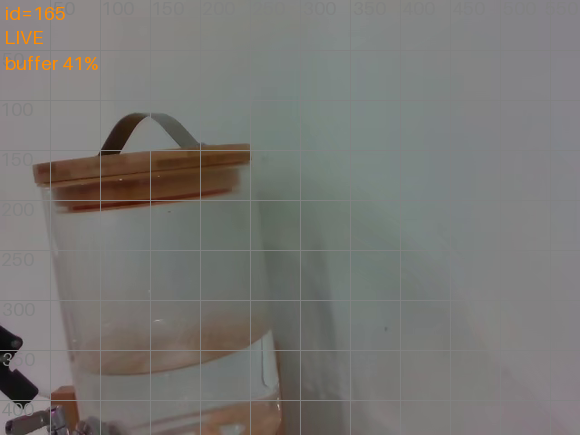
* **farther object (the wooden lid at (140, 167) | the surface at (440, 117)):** the surface at (440, 117)
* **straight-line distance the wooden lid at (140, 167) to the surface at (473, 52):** 23.1 cm
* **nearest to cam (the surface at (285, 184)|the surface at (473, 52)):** the surface at (473, 52)
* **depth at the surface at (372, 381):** 46.8 cm
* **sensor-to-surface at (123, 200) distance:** 35.1 cm
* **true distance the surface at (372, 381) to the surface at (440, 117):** 22.6 cm
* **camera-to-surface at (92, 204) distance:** 35.4 cm
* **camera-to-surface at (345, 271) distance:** 46.4 cm
